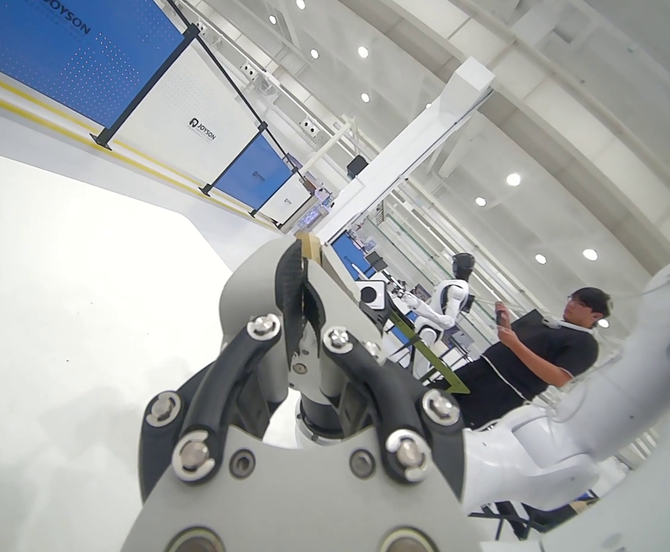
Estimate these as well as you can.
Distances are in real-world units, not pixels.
Question: Judging from the image, how far is the spot at pixel [197, 163] from the spot at pixel [448, 285]?
Answer: 2.93 m

Question: Can you tell how far the spot at pixel [448, 285] is from the camera?
Answer: 2.56 m

Question: Give the depth of the spot at pixel [494, 39] relative to the camera.
Answer: 3.44 m

Question: Tell me the distance from the viewpoint to the spot at pixel [29, 3].
Answer: 1.07 m

Question: If I'm looking through this camera, how far away is the spot at pixel [165, 23]?
Answer: 1.68 m

Question: Need the closer of the spot at pixel [197, 163] and the spot at pixel [262, 178] to the camera.
Answer: the spot at pixel [197, 163]

Question: Find the depth of the spot at pixel [518, 252].
Answer: 6.01 m

Question: Roughly how far is the spot at pixel [165, 23] from the spot at pixel [262, 178] in the actual scene?
Answer: 2.47 m

